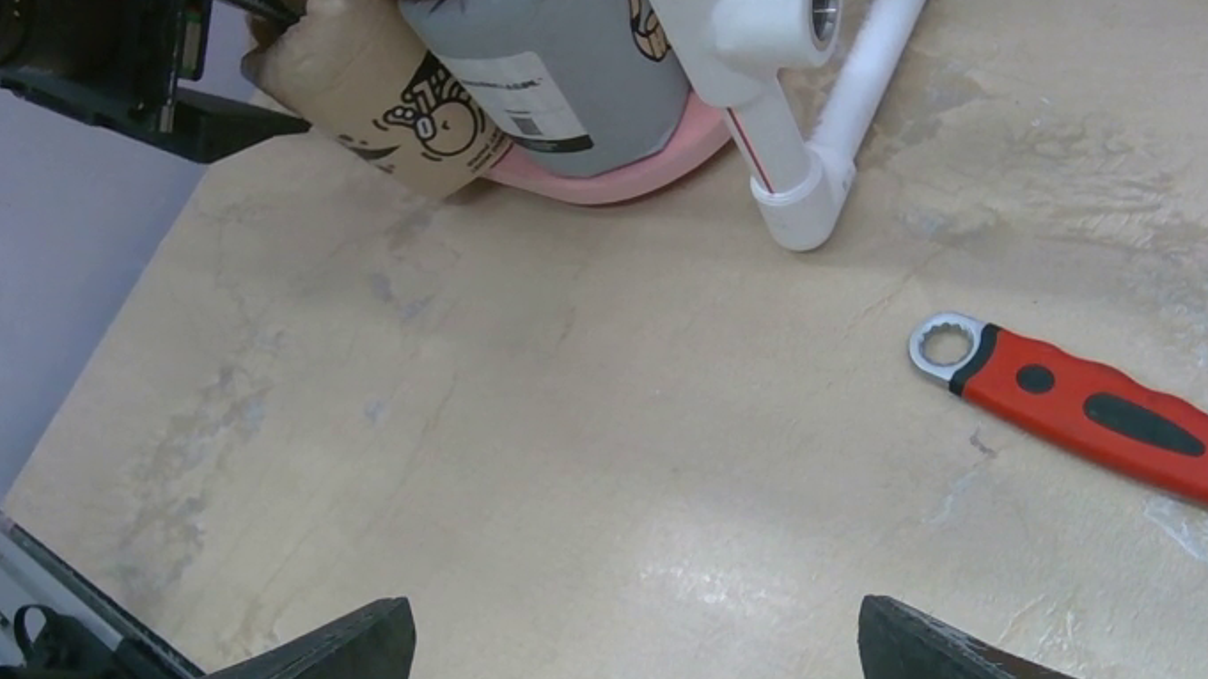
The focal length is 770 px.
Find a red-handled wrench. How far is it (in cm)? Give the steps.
Pixel: (1052, 392)
Opposite edges: (1134, 475), (1170, 396)
Size in pixels = √((1170 - 1134)² + (475 - 396)²) = 87 px
True size ≈ 3.2 cm
Depth = focal length × true size / size in pixels = 770 × 3.2 / 87 = 28.3 cm
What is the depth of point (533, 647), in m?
0.37
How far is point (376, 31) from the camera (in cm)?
37.6
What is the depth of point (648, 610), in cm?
35.1
